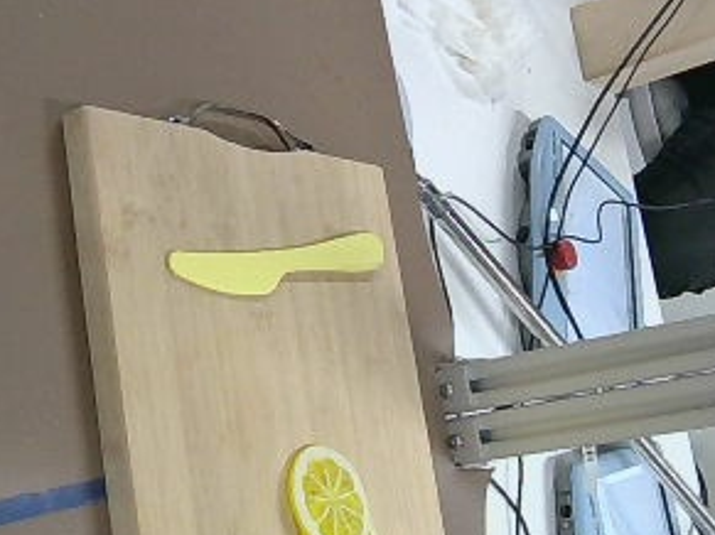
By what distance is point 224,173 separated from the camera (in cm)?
57.9

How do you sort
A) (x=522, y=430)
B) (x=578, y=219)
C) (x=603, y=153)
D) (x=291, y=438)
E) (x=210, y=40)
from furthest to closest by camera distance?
(x=603, y=153)
(x=578, y=219)
(x=522, y=430)
(x=210, y=40)
(x=291, y=438)

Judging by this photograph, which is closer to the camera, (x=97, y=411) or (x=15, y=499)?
(x=15, y=499)

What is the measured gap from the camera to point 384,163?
738 mm

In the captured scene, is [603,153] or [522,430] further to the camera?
[603,153]

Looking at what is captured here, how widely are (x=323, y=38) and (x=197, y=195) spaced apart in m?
0.20

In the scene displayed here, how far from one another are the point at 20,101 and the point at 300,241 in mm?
172

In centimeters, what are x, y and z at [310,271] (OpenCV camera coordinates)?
(-2.5, 0.2, 61.3)

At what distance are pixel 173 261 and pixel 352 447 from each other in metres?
0.15

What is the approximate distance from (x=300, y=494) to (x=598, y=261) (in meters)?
0.67

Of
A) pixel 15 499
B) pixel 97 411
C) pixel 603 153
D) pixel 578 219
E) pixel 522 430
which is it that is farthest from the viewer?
pixel 603 153

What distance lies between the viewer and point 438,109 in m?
1.03

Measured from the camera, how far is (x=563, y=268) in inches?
42.19

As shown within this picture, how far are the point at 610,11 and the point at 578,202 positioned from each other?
287 mm

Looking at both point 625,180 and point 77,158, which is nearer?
point 77,158

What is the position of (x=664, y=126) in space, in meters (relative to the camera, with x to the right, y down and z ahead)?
(0.442, -0.204, 1.634)

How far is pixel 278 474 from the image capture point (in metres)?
0.56

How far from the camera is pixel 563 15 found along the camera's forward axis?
1.32 metres

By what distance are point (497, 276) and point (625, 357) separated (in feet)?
1.11

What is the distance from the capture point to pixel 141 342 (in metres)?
0.51

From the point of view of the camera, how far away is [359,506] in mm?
593

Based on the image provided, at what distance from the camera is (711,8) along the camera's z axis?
4.140 ft

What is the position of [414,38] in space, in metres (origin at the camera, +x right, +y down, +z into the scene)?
(0.051, -0.207, 1.026)
